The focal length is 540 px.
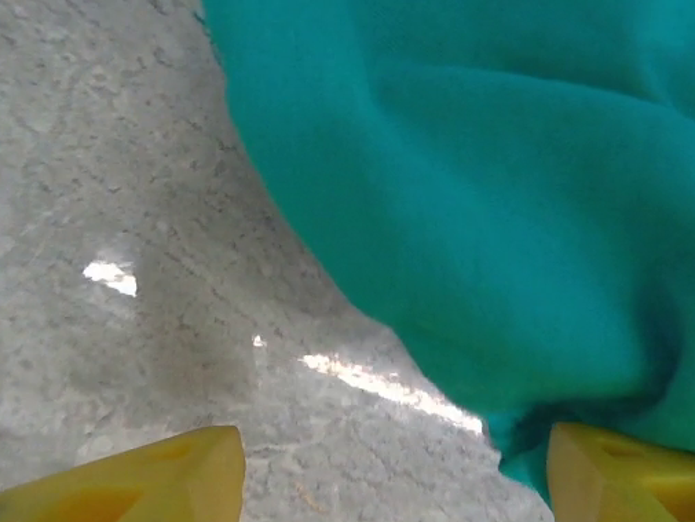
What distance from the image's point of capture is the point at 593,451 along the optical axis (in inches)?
2.97

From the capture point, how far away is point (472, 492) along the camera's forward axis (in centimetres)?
12.0

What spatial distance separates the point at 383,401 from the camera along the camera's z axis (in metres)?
0.109

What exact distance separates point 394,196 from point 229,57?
0.031m

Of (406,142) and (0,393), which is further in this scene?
(0,393)

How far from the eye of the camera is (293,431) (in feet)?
0.363

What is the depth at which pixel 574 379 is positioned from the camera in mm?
79

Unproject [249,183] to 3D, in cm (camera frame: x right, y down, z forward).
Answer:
(-1.6, -1.3, 9.2)

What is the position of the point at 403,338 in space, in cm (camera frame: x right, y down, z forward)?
(0.9, 1.3, 9.0)

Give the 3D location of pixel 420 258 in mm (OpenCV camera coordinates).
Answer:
(10, 0, 76)

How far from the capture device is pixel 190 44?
0.084m

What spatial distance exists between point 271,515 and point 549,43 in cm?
10.7

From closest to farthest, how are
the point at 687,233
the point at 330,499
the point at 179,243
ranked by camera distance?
1. the point at 687,233
2. the point at 179,243
3. the point at 330,499

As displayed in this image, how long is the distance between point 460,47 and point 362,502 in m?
0.094

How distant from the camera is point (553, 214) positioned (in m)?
0.079

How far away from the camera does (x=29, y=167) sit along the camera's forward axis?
0.089m

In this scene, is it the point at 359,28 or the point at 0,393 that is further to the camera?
the point at 0,393

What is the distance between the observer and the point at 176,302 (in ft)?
0.325

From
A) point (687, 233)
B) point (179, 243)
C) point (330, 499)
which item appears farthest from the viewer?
point (330, 499)

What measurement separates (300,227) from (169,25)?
1.45 inches

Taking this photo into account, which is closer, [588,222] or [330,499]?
[588,222]

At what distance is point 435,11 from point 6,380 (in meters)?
0.098

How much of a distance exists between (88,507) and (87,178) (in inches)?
1.95
